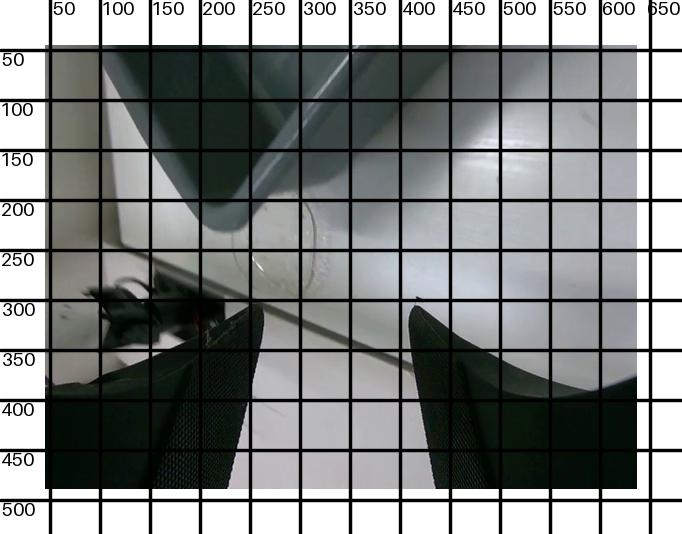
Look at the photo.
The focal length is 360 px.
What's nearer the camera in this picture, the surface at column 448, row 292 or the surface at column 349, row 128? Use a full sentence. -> In this photo, of the surface at column 448, row 292 and the surface at column 349, row 128, the one closer to the camera is the surface at column 349, row 128.
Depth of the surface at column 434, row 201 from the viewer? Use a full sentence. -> Measured from the camera, the surface at column 434, row 201 is 13.1 in away.
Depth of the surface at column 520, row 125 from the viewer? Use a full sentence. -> Measured from the camera, the surface at column 520, row 125 is 11.0 in away.
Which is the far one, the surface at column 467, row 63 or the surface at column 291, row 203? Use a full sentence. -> Of the surface at column 467, row 63 and the surface at column 291, row 203, the one farther from the camera is the surface at column 291, row 203.
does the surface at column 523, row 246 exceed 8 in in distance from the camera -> Yes.
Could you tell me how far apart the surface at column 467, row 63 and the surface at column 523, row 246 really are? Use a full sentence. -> As the crow flies, the surface at column 467, row 63 to the surface at column 523, row 246 is 6.1 in.
